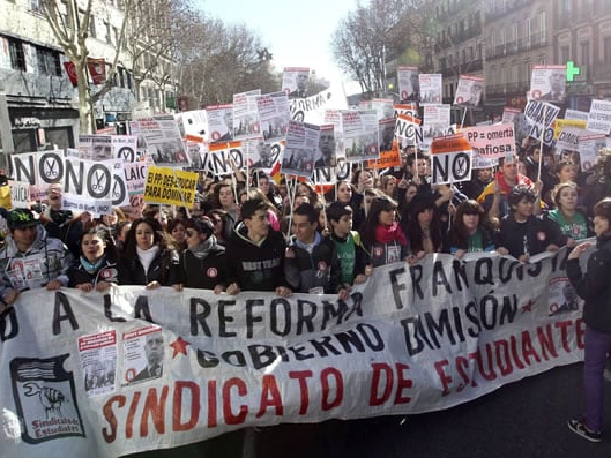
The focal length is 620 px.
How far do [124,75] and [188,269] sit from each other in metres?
40.3

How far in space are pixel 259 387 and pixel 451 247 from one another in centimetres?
256

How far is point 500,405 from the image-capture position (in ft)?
15.8

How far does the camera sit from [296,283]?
16.3 ft

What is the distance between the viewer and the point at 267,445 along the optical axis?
173 inches

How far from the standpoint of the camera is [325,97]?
10.9 m

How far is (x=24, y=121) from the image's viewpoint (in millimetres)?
23833

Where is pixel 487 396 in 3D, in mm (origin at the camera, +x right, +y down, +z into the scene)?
(1459, 1341, 4971)

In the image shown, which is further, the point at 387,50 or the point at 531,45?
the point at 387,50

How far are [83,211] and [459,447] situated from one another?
4361 millimetres

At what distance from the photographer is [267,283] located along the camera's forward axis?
484 cm

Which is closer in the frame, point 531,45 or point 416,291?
point 416,291

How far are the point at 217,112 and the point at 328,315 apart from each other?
6137 mm

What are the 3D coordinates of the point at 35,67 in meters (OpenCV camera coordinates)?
(-11.40, -6.82, 25.67)

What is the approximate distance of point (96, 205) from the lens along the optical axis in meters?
6.11

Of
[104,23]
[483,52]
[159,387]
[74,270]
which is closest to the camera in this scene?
[159,387]

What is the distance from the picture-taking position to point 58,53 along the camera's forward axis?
93.3 ft

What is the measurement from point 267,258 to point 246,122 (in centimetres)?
478

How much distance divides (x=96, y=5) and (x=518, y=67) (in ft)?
101

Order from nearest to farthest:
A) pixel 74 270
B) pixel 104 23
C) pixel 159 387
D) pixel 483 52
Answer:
pixel 159 387
pixel 74 270
pixel 104 23
pixel 483 52

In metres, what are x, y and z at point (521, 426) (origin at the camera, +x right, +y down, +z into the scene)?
(1.56, 1.42, 4.49)

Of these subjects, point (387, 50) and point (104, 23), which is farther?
point (387, 50)

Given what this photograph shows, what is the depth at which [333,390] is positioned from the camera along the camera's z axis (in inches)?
167
